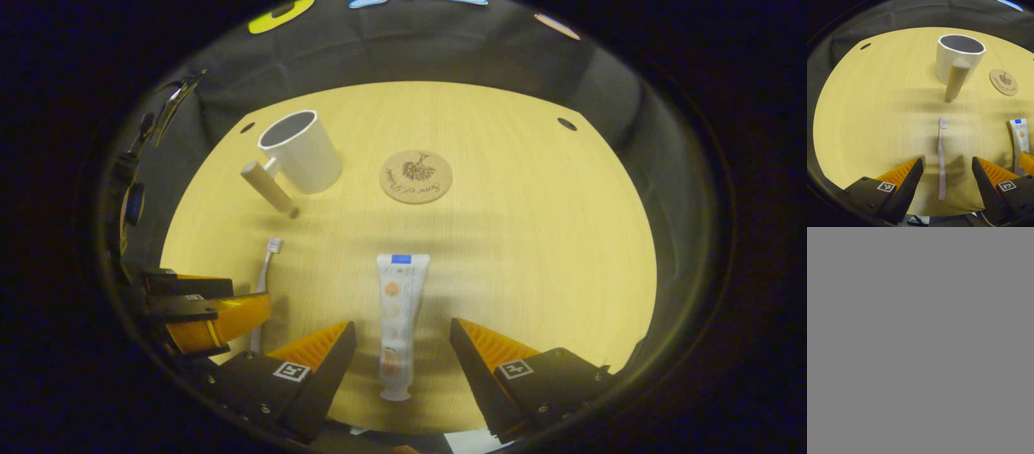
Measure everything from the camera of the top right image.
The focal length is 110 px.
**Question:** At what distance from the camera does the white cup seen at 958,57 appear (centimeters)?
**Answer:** About 12.4 centimeters.

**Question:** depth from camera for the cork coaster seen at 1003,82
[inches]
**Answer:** About 7.4 inches.

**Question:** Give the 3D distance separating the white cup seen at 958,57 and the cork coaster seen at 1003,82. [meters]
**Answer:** About 0.165 meters.

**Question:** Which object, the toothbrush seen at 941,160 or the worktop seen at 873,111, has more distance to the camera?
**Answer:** The worktop.

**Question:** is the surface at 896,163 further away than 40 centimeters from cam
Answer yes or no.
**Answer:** No.

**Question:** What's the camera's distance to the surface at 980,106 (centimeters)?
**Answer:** About 17.7 centimeters.

